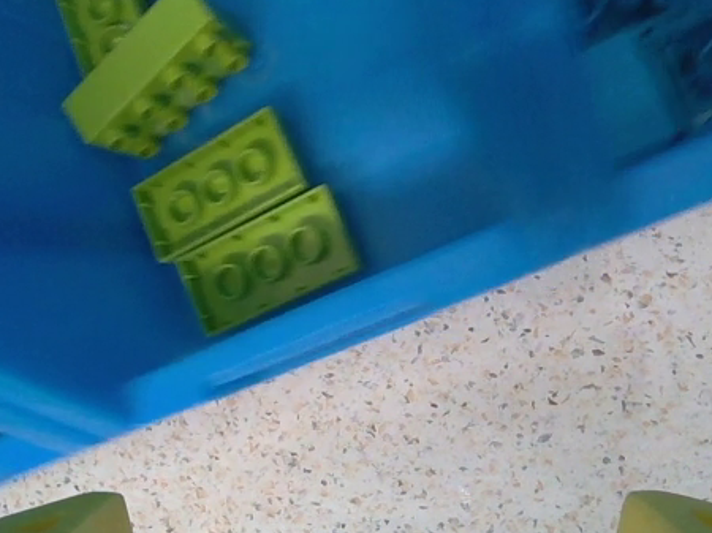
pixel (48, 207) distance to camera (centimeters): 20.0
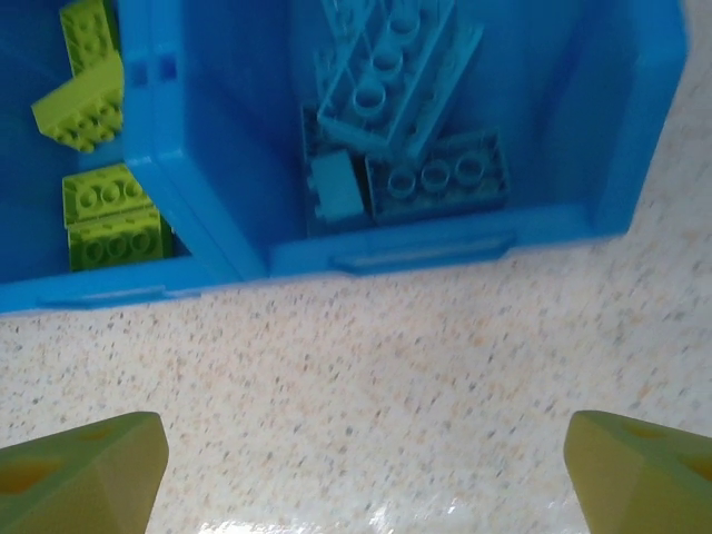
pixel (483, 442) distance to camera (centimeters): 21.2
